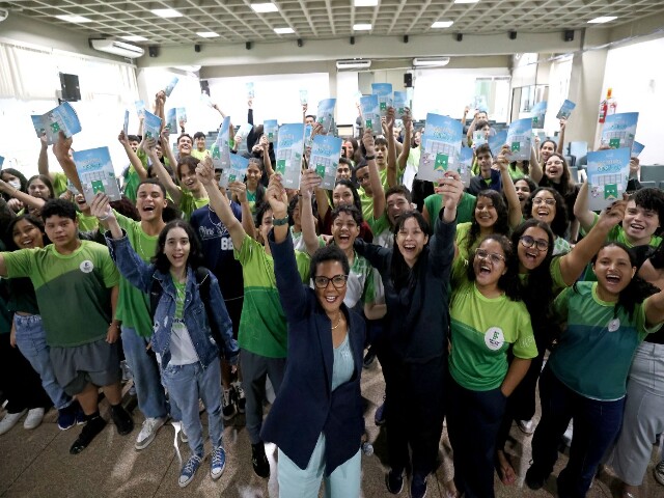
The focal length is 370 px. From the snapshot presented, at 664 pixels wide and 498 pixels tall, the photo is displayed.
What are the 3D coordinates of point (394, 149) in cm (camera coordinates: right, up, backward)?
(57, 89, -337)

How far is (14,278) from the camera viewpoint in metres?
2.42

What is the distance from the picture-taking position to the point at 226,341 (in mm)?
2252

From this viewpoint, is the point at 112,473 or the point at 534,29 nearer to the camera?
the point at 112,473

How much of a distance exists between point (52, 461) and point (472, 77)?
50.1 feet

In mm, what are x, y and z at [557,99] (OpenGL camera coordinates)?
(6949, 4617, -11516)

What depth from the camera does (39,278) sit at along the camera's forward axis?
2285mm

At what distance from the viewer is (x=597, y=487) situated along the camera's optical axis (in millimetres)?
2137

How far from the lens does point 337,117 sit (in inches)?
505

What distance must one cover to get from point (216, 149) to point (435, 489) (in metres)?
2.50

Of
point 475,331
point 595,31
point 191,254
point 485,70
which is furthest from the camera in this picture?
point 485,70

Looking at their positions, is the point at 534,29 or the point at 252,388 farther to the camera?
the point at 534,29

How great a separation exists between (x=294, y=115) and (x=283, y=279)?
13.6 m

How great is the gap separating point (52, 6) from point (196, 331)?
7.15 meters

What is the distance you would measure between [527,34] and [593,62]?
1.87 metres

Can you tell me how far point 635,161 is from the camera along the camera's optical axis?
3623 mm

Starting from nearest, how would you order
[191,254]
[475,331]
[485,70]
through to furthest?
[475,331] < [191,254] < [485,70]

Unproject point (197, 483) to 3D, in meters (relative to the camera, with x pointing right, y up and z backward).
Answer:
(-0.80, -1.40, -2.23)

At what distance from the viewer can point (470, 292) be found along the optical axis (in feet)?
6.02

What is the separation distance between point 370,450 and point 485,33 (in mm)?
11140

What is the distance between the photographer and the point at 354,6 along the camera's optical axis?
718 centimetres

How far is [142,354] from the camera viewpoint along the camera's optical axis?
2416mm
